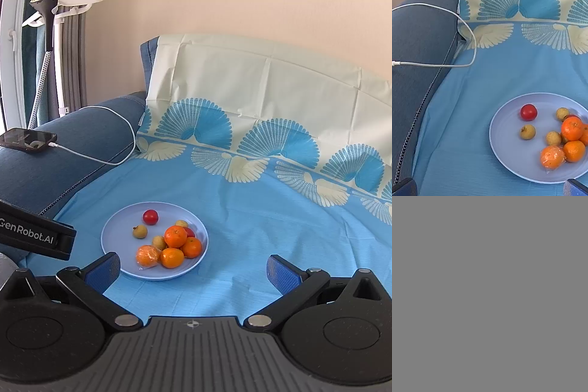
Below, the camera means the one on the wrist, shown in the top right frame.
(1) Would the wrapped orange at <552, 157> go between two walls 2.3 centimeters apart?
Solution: No.
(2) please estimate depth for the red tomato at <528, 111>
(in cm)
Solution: 41
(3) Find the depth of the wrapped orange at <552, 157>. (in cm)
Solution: 33
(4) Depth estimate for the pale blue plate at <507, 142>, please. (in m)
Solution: 0.39
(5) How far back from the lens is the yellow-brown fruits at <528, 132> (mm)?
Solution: 380
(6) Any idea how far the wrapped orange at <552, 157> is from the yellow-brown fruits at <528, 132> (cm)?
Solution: 7
